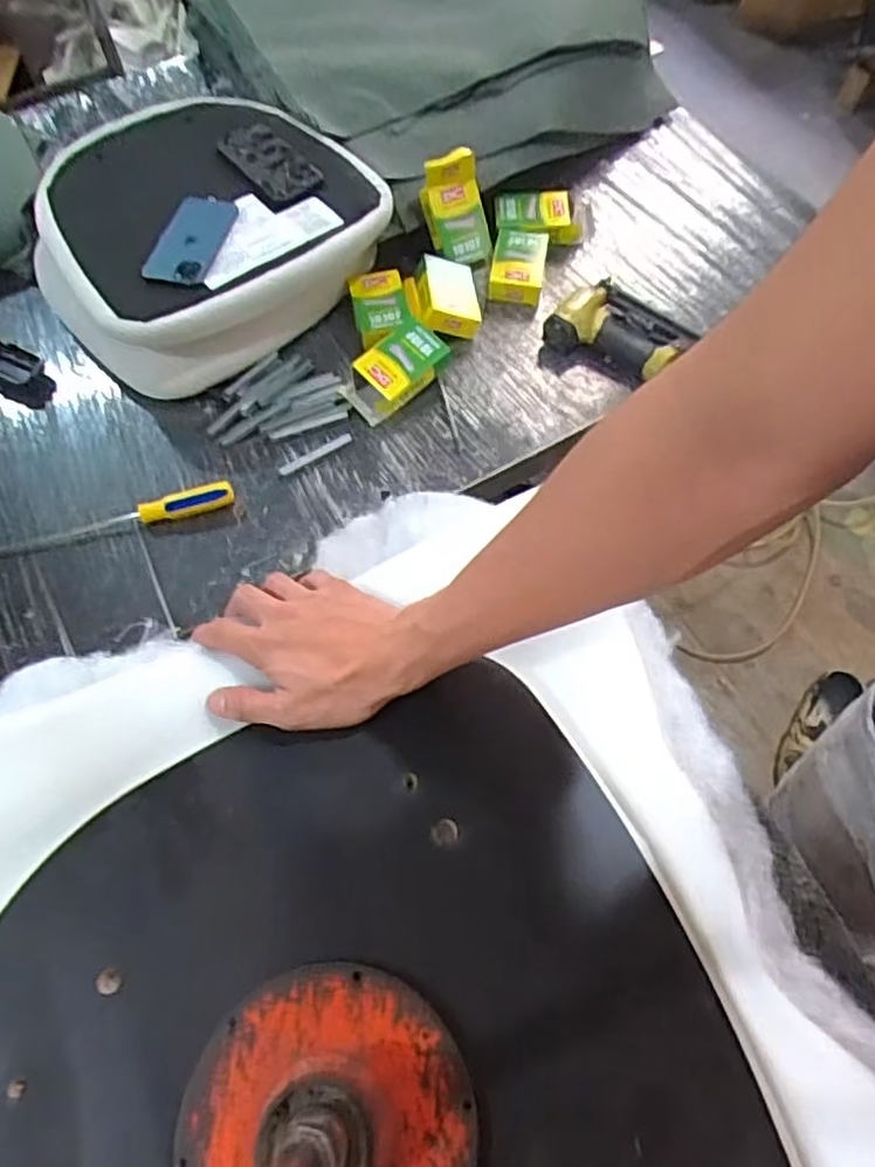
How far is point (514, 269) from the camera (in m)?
1.07
